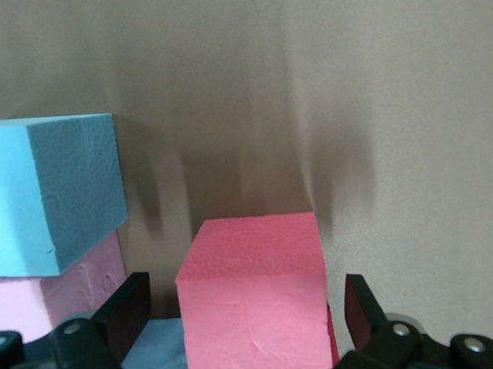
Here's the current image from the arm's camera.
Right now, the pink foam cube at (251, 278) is 47 mm from the gripper tips.
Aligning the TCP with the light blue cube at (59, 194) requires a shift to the left.
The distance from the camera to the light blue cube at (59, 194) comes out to 132 mm.
